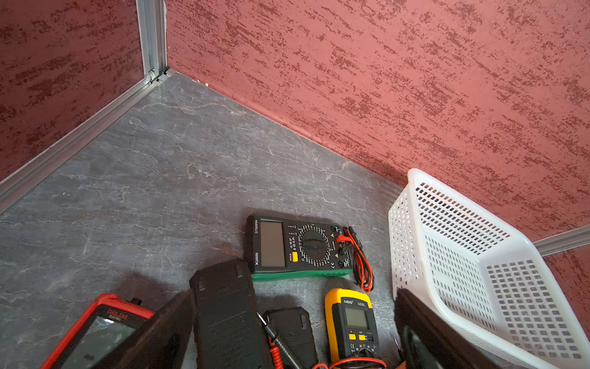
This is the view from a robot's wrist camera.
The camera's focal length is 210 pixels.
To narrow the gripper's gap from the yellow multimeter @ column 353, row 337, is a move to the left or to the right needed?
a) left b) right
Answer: b)
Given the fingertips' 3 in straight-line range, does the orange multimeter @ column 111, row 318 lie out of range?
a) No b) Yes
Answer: b)
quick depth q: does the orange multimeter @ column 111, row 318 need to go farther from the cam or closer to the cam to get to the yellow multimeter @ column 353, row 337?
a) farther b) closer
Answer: a)
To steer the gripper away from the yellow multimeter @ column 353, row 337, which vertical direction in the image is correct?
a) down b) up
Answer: b)
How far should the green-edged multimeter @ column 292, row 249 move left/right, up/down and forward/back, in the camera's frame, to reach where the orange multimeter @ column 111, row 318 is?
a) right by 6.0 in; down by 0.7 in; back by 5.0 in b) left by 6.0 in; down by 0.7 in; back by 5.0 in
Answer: b)
